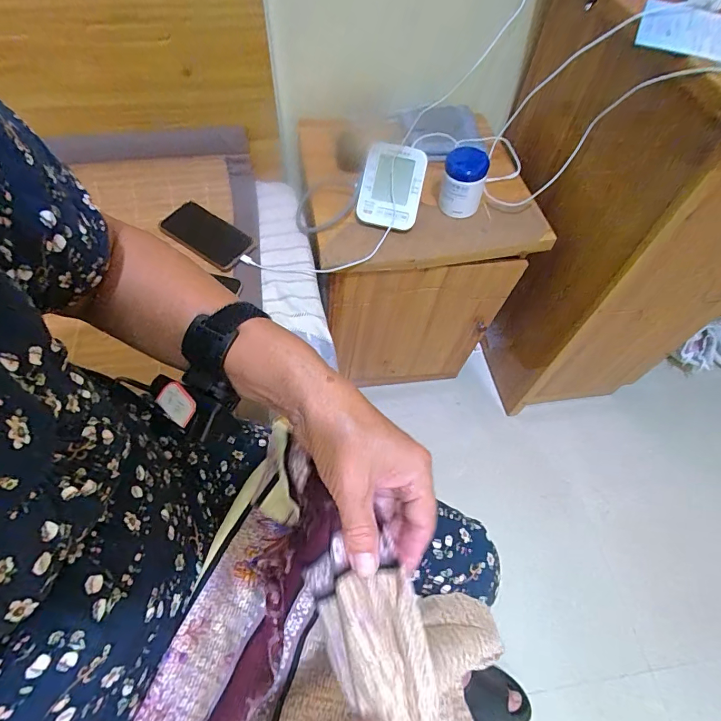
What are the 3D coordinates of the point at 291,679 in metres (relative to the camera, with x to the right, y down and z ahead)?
(-0.056, 0.257, 0.332)

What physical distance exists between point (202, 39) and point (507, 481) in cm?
106.9

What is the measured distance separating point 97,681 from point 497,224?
0.715m

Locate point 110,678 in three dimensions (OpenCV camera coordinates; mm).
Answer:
(-140, 178, 230)

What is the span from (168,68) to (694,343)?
133.4 cm

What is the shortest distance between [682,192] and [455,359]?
56.7cm

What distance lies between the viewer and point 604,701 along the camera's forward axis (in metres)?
0.790

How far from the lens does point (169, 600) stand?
27.5 cm

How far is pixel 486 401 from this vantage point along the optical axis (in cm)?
108.6

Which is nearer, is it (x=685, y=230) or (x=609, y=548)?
(x=685, y=230)

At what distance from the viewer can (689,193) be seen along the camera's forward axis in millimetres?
523

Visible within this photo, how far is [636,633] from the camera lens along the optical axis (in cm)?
85.4

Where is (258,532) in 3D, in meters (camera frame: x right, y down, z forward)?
(-0.088, 0.148, 0.355)

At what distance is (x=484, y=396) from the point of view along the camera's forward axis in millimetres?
1088

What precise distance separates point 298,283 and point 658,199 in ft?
1.831

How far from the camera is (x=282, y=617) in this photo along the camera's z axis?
1.085ft

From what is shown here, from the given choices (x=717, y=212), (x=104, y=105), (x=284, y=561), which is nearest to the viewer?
(x=284, y=561)

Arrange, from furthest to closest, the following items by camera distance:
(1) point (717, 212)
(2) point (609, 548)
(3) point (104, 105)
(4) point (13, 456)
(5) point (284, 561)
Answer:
(2) point (609, 548) → (3) point (104, 105) → (1) point (717, 212) → (5) point (284, 561) → (4) point (13, 456)

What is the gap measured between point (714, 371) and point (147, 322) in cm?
153.4

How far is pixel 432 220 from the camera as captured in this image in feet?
2.365

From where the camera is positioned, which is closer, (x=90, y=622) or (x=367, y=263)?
(x=90, y=622)

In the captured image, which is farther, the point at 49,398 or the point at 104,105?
the point at 104,105

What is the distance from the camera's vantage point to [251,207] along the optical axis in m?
0.739
